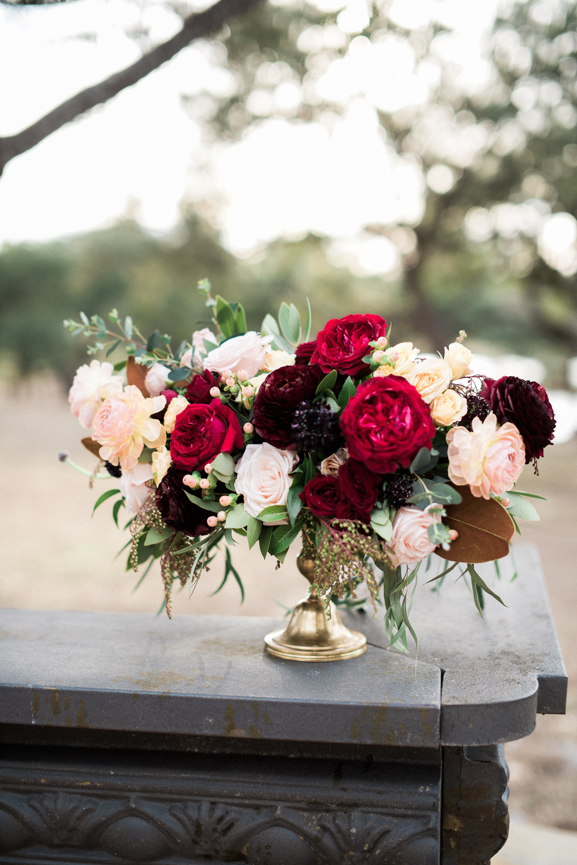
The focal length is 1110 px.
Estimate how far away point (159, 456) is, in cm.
110.9
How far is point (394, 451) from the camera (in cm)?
98.3
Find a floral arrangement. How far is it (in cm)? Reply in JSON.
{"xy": [310, 449], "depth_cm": 105.2}
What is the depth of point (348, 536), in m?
1.01
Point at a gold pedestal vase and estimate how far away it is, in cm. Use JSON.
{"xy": [314, 629], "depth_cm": 117.8}
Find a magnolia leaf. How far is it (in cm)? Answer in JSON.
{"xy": [477, 529], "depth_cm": 103.8}
